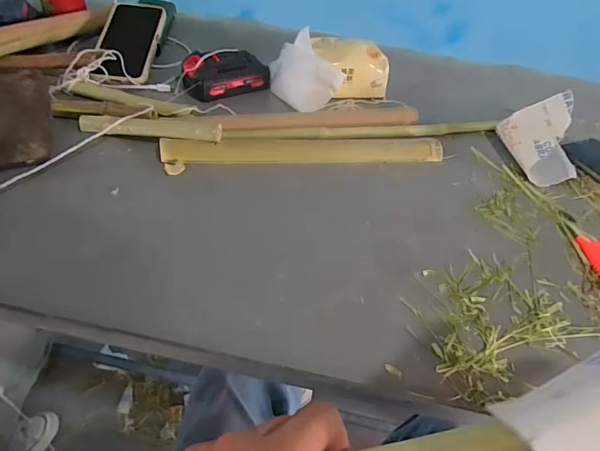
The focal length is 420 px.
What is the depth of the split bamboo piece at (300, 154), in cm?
50.4
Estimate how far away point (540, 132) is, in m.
0.49
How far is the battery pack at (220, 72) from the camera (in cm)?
60.0
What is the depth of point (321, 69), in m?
0.57
